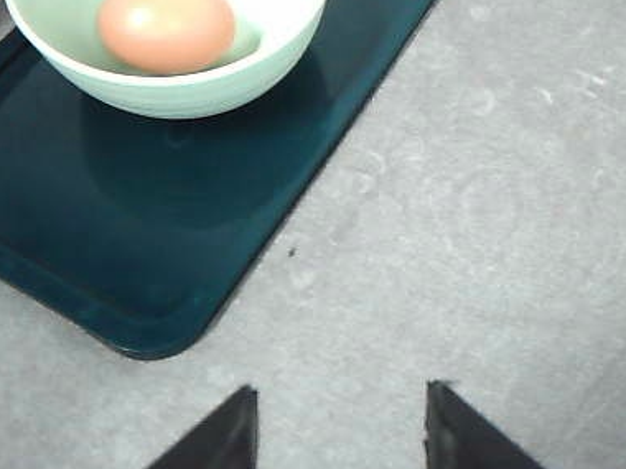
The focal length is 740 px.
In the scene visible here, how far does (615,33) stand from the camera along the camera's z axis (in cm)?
36.7

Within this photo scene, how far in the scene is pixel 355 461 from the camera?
27.5 centimetres

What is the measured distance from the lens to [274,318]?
0.30 m

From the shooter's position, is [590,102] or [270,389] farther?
[590,102]

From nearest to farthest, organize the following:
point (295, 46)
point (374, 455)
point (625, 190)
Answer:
point (374, 455), point (295, 46), point (625, 190)

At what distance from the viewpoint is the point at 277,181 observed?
1.067 feet

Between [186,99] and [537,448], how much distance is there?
18.9 cm

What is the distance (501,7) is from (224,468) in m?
0.33

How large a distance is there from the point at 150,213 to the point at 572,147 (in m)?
0.19

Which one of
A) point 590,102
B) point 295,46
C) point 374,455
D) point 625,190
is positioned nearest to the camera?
point 374,455

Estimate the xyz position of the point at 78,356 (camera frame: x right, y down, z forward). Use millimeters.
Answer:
(-91, 47, 295)

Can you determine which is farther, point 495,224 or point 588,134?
point 588,134

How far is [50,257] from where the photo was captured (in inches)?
12.21

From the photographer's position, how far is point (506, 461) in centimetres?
9.5

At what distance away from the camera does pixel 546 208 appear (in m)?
0.32

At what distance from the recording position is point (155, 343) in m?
0.29

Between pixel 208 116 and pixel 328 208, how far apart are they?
7.2 centimetres

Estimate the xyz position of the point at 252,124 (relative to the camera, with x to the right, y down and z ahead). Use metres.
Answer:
(-0.027, -0.051, 0.341)

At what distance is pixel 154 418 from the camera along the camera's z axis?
28.3 cm

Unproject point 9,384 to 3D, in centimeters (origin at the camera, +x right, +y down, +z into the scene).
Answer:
(-11.6, 5.7, 29.0)

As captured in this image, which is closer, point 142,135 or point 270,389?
point 270,389

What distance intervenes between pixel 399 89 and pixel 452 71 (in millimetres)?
28

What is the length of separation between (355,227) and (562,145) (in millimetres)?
105
